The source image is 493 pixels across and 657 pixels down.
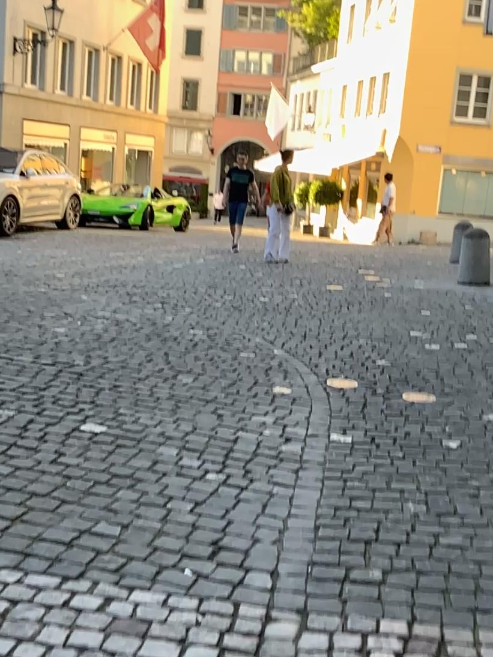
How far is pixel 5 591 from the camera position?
2.71m

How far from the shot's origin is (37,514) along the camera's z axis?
10.8 ft

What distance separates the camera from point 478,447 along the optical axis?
439cm

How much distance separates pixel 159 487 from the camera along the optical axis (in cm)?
368

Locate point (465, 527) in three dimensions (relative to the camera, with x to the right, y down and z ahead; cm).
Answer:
(79, 72, 342)

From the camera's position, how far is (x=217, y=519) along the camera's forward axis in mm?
3415

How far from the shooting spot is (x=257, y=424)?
4.66 metres

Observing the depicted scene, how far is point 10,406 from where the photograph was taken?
459 centimetres

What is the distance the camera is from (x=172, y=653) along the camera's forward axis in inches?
97.2

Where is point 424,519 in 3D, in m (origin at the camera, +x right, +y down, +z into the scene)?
(0.66, 0.71, 3.51)

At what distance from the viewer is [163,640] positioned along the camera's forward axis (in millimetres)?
2539
